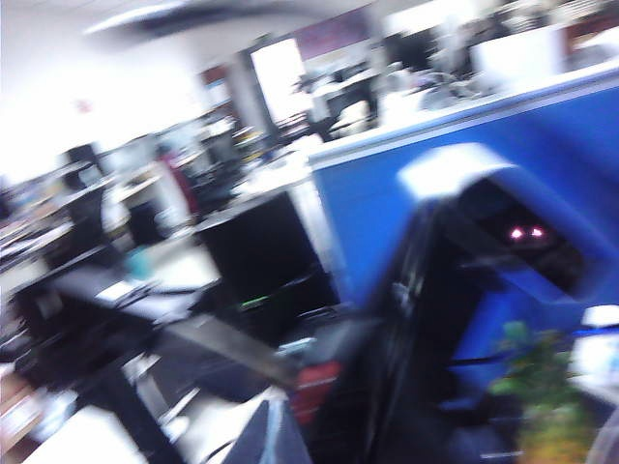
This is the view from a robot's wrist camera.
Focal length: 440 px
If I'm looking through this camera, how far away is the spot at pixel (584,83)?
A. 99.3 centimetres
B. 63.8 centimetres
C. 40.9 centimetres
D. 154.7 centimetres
C. 40.9 centimetres

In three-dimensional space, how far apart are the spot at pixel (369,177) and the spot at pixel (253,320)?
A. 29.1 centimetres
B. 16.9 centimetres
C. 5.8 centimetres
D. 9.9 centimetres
A. 29.1 centimetres

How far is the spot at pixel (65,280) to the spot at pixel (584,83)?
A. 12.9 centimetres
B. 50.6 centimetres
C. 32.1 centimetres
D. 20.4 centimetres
B. 50.6 centimetres

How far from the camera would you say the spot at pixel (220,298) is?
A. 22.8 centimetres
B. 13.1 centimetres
A. 22.8 centimetres

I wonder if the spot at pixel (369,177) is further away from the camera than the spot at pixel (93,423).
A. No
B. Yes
A. No

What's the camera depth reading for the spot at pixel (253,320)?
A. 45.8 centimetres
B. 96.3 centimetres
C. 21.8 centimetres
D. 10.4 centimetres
C. 21.8 centimetres

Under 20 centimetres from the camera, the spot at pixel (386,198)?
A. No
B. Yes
A. No

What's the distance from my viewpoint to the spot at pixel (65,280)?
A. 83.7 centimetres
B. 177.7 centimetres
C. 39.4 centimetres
C. 39.4 centimetres

